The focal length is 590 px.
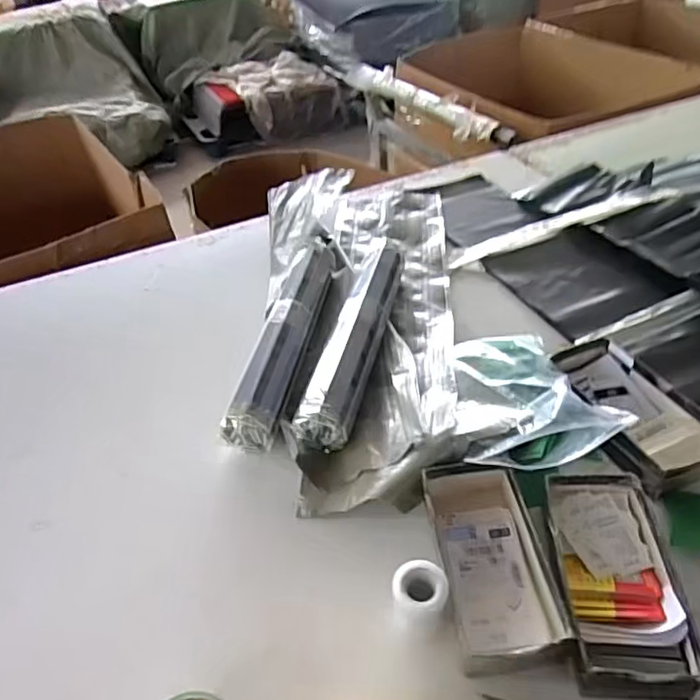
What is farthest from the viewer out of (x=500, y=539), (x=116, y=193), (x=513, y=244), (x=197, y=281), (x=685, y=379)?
(x=116, y=193)

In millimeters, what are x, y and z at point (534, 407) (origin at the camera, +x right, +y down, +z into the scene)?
(232, 73, 741)

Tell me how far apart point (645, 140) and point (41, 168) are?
6.307 ft

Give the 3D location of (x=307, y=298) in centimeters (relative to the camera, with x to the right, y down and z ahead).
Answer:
(-7.2, -8.8, 99.5)

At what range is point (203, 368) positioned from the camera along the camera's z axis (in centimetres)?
115.3

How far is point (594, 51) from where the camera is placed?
7.407ft

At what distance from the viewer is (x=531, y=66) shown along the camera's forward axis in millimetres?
2533

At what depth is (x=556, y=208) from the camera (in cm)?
128.9

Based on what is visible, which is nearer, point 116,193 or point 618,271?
point 618,271

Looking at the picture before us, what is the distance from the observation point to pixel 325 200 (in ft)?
3.862

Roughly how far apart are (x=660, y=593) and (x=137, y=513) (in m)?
0.745

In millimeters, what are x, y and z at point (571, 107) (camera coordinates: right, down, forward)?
(867, -951, 2305)

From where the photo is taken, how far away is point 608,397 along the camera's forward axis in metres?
0.835

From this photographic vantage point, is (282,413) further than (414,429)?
Yes

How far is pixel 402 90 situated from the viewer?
2.122m

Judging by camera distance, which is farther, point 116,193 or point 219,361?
point 116,193

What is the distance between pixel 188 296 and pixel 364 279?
437 mm

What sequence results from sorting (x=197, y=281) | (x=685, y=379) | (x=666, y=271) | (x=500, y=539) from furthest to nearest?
(x=197, y=281) → (x=666, y=271) → (x=685, y=379) → (x=500, y=539)

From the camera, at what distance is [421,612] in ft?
1.910

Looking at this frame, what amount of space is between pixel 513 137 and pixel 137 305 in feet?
3.673

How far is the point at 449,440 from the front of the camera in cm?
72.3

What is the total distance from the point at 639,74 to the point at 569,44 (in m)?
0.399

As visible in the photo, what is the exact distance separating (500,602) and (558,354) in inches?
15.91
